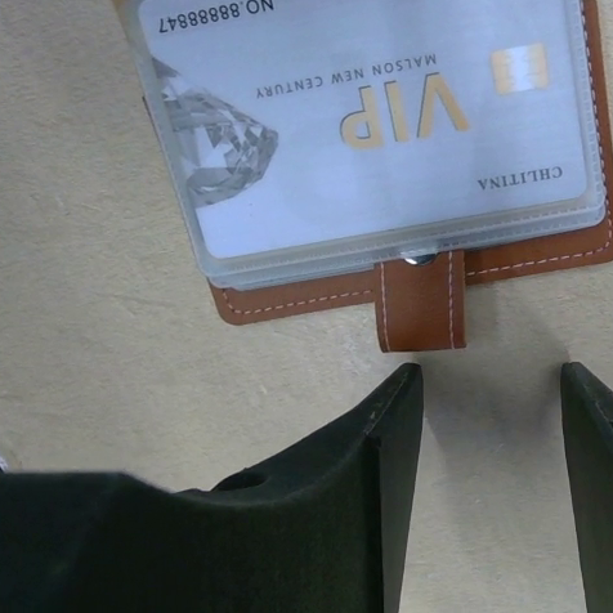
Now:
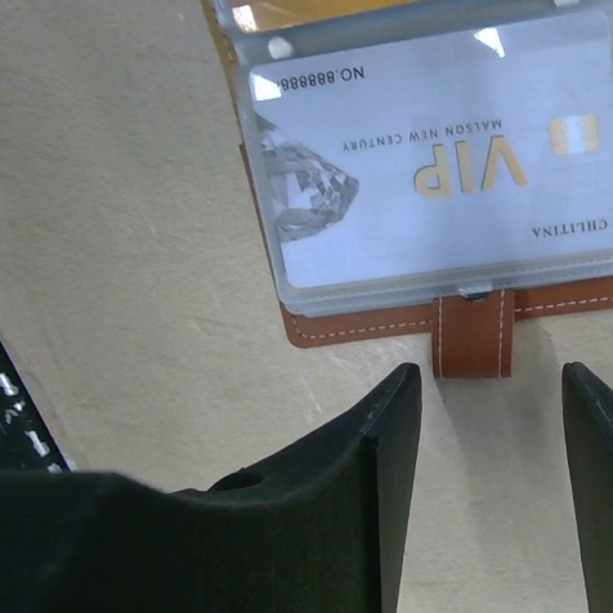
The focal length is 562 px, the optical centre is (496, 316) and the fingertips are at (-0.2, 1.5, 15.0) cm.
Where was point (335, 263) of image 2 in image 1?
[259, 228]
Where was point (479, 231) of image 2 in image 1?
[419, 185]
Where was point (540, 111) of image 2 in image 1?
[479, 42]
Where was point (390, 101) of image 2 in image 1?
[305, 36]
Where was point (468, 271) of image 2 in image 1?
[409, 231]
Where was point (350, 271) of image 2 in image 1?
[277, 236]
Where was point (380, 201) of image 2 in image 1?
[304, 155]
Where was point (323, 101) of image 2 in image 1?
[229, 39]
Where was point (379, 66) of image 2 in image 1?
out of view
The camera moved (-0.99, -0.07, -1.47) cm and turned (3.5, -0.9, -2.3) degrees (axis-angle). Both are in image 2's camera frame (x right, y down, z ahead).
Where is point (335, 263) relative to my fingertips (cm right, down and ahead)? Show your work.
In image 1: (259, 228)
Lens distortion: small
With the camera's turn undone = (259, 228) rotated by (-3.5, 0.9, 2.3) degrees = (274, 254)
Disparity in x = 274 - 335 = -61 px
Pixels from centre = 274 - 496 = -222 px
Depth = (focal length * move right - pixels from centre * move ahead) / disparity = (562 * (-0.99) - (-222) * (-1.47)) / (-61) = (-556.38 - 326.34) / (-61) = -882.72 / (-61) = 14.5 cm
Right of the camera = (x - centre x) * depth / focal length = (335 - 496) * 14.5 / 562 = -4.2 cm
Down from the camera = (y - centre y) * depth / focal length = (263 - 316) * 14.5 / 562 = -1.4 cm
From the fingertips = (right, down, depth) - fingertips = (-4.2, -1.4, 14.5) - (-0.2, 1.5, 15.0) = (-4.0, -2.9, -0.5) cm
Would closing now pinch that exact spot? no
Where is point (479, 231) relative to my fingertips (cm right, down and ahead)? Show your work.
In image 1: (419, 185)
Lens distortion: small
With the camera's turn undone = (419, 185) rotated by (-3.5, 0.9, 2.3) degrees = (433, 218)
Disparity in x = 433 - 479 = -46 px
Pixels from centre = 433 - 496 = -63 px
Depth = (focal length * move right - pixels from centre * move ahead) / disparity = (562 * (-0.99) - (-63) * (-1.47)) / (-46) = (-556.38 - 92.61) / (-46) = -648.99 / (-46) = 14.1 cm
Right of the camera = (x - centre x) * depth / focal length = (479 - 496) * 14.1 / 562 = -0.4 cm
Down from the camera = (y - centre y) * depth / focal length = (231 - 316) * 14.1 / 562 = -2.1 cm
From the fingertips = (right, down, depth) - fingertips = (-0.4, -2.1, 14.1) - (-0.2, 1.5, 15.0) = (-0.2, -3.6, -0.9) cm
Would closing now pinch that exact spot? no
